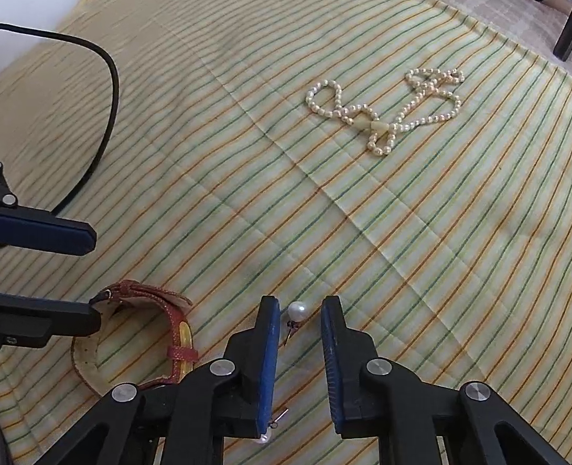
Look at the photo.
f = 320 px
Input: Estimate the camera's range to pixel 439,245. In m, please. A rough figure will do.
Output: 0.13 metres
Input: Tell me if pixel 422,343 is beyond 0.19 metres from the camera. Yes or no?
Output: no
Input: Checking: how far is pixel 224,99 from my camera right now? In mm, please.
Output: 173 millimetres
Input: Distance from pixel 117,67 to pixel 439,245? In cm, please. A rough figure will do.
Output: 25 centimetres
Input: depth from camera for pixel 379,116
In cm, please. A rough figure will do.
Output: 16 centimetres
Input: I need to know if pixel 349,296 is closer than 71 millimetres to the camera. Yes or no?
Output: no
